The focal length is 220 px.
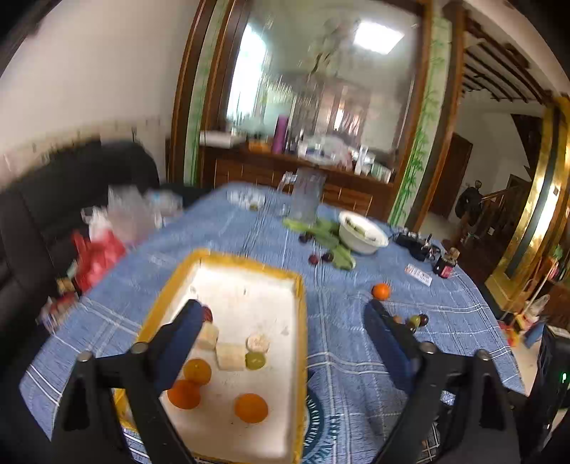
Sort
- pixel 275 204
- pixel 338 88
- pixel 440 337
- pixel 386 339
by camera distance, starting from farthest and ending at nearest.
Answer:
pixel 338 88 > pixel 275 204 > pixel 440 337 > pixel 386 339

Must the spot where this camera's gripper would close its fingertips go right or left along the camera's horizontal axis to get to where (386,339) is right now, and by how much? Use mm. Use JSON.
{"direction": "right", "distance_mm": 46}

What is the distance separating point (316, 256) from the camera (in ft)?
1.61

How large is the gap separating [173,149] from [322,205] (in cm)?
116.5

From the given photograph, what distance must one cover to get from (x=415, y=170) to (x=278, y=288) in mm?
1326

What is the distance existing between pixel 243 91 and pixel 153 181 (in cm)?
84.0

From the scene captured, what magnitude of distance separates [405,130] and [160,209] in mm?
1403

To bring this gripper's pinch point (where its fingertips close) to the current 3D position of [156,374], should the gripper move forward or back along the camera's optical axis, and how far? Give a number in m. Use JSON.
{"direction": "back", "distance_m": 0.071}

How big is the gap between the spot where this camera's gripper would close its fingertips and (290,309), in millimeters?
221

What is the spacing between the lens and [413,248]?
59.6 centimetres

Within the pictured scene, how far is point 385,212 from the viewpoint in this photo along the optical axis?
123.6 cm

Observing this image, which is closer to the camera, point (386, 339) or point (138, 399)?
point (138, 399)

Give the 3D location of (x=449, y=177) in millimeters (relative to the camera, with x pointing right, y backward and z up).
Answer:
(3570, -3568, 1339)

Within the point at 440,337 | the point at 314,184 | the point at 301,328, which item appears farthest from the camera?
the point at 314,184

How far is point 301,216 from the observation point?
1.935 feet

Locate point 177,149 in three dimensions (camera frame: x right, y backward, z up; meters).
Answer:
(-0.753, -1.326, 0.641)

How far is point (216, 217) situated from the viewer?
0.54 m

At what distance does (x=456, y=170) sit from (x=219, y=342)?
5.26 meters

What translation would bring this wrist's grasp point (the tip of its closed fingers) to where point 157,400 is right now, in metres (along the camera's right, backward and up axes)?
(-0.039, 0.084, -0.015)

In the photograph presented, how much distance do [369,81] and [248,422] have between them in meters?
1.54

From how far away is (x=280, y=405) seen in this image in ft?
0.66

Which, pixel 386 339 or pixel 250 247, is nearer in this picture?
pixel 386 339

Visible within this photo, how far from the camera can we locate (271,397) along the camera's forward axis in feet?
0.68

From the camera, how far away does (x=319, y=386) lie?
0.21m

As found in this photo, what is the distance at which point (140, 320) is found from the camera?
247 millimetres

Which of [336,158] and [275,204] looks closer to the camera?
[275,204]

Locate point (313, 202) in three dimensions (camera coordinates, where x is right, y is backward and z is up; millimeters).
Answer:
(80, -573, 99)
